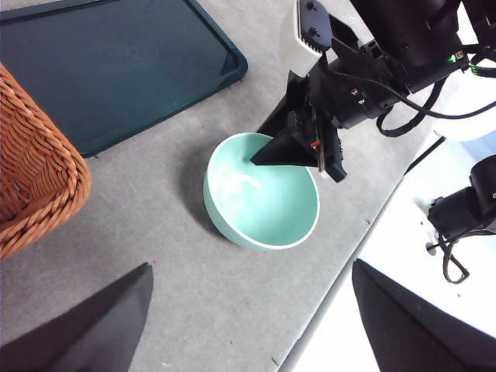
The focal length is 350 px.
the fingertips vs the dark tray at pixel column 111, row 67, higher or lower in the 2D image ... lower
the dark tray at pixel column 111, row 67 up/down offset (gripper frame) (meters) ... 0.06 up
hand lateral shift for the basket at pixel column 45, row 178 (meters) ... 0.15 left
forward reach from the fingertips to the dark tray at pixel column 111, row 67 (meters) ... 0.28
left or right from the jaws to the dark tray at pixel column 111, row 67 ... left
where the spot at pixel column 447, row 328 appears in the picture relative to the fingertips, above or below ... below
